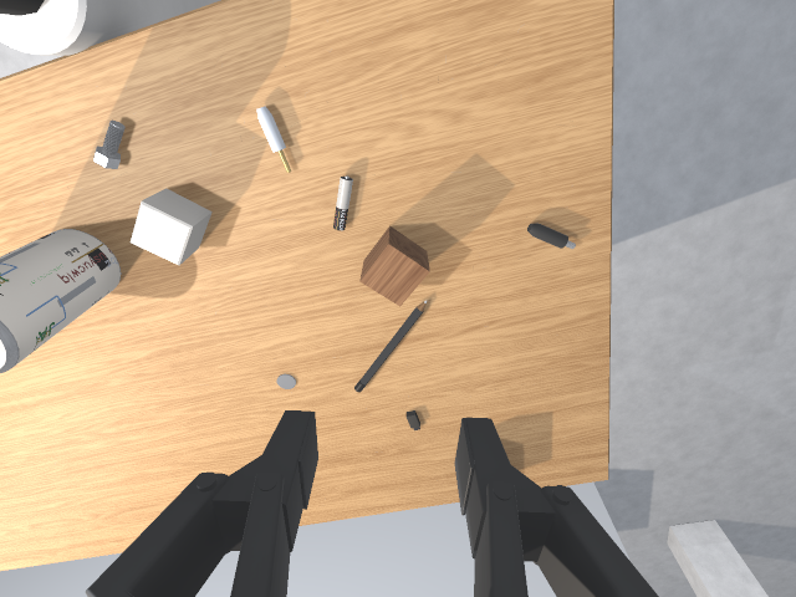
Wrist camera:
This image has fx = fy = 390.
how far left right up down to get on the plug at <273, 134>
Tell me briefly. Go 9.4 centimeters to the left and 7.0 centimeters up.
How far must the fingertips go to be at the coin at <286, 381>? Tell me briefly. 33.0 centimeters, roughly.
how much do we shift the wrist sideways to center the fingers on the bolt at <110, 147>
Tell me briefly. That's 21.9 centimeters to the left.
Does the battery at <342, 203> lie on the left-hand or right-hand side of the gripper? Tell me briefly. From what I can see, left.
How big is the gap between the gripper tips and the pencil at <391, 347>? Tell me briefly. About 27.2 centimeters.
